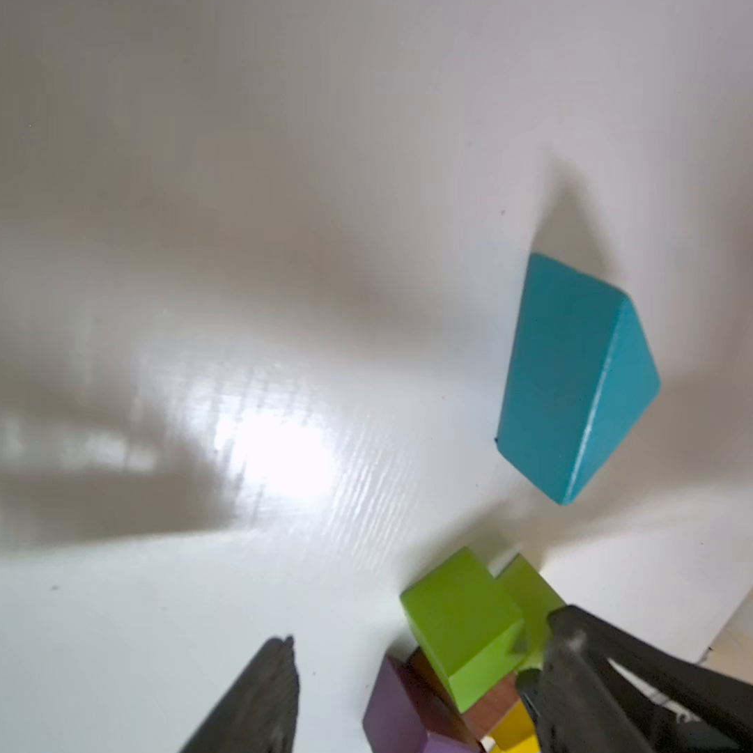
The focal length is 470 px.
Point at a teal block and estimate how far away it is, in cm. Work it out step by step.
Pixel: (584, 381)
Edge pixels: (561, 503), (602, 281)
Size in the image = √((602 - 561)² + (503 - 281)²) = 226 px
Real size ≈ 5.8 cm
Depth = focal length · real size / size in the image = 470 · 5.8 / 226 = 12.1 cm
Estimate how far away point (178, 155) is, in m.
0.069
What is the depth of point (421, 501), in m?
0.140
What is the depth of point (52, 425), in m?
0.077
